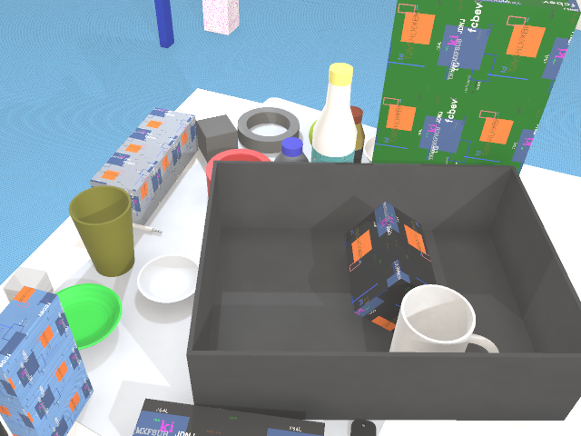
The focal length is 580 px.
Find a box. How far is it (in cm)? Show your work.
Location: (151, 160)
Edges: (128, 138), (176, 179)
Span in pixels = √((176 − 128)² + (179 − 138)²) = 63 px
Real span ≈ 9.5 cm
Distance = focal length × real span ÷ span in pixels = 580 × 9.5 ÷ 63 = 87.5 cm
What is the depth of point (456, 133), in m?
0.79
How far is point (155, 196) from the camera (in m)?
0.85
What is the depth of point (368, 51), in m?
3.06
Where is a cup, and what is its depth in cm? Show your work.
Location: (107, 236)
Edges: (91, 188), (130, 269)
Span in pixels = √((130 − 91)² + (269 − 188)²) = 90 px
Real span ≈ 11.7 cm
Distance = focal length × real span ÷ span in pixels = 580 × 11.7 ÷ 90 = 75.4 cm
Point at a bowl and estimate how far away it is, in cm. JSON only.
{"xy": [90, 312], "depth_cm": 71.2}
